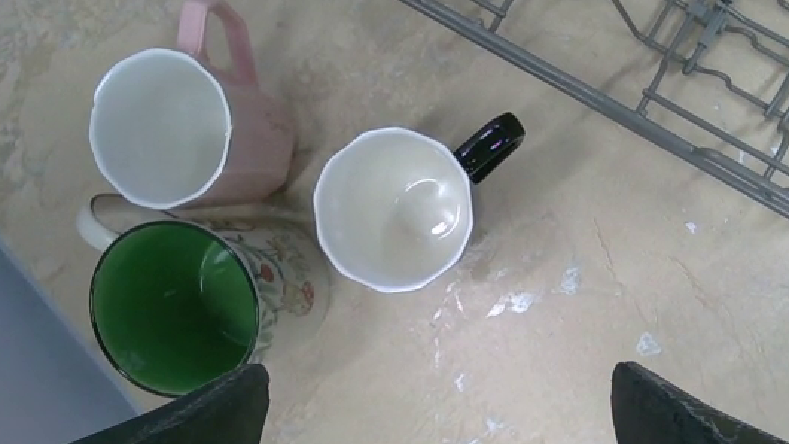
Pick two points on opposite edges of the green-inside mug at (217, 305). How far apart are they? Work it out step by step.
Physical size ≈ 13.8 cm
Opposite edges: (91, 289), (321, 319)
Size in pixels = √((321 − 91)² + (319 − 289)²) = 232 px
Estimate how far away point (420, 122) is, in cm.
39.9
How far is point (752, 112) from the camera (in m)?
0.371
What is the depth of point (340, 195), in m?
0.309
